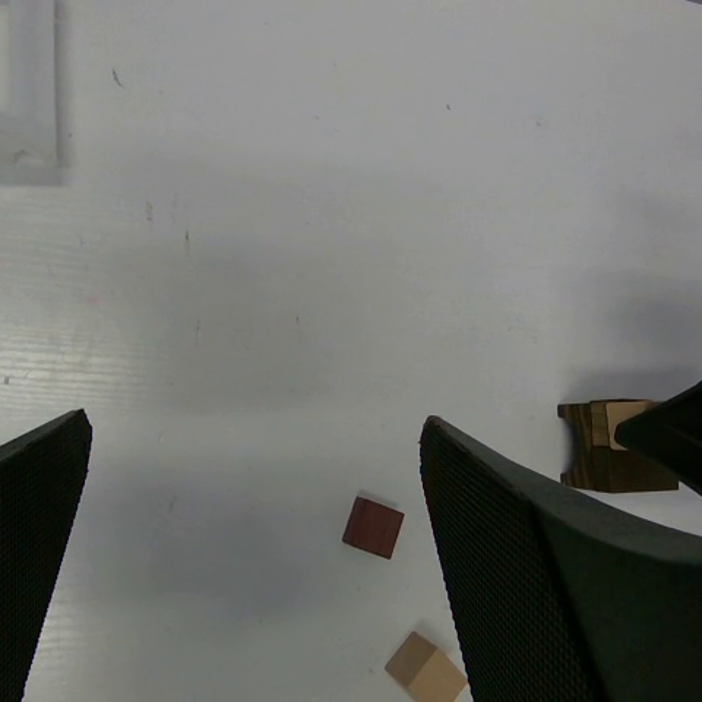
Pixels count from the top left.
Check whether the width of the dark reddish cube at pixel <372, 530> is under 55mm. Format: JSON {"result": true}
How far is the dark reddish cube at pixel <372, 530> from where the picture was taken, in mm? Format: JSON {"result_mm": 350}
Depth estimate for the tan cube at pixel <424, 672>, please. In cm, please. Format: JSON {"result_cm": 33.2}
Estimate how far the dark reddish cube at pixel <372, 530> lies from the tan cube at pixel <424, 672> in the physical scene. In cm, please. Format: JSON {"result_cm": 8.5}
